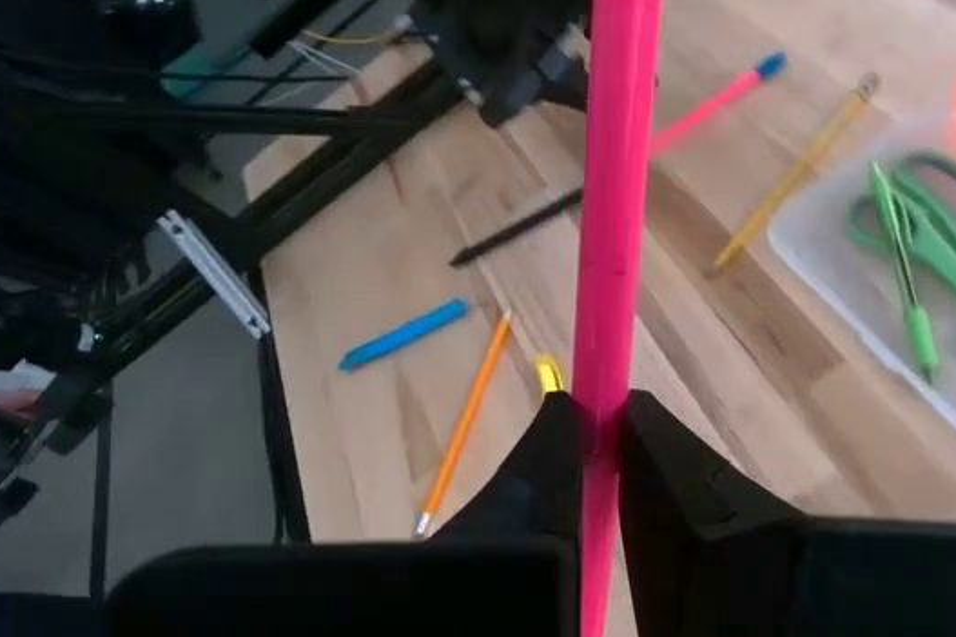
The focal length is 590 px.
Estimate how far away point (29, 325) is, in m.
0.626
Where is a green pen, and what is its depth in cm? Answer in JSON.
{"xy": [895, 220], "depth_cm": 35.2}
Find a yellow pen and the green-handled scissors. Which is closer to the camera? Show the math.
Yellow pen: at (799, 175), depth ~ 41.5 cm
Green-handled scissors: at (951, 245), depth ~ 34.1 cm
Depths: 34.1 < 41.5
Answer: green-handled scissors
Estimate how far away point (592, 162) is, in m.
0.087
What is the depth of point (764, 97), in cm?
45.7
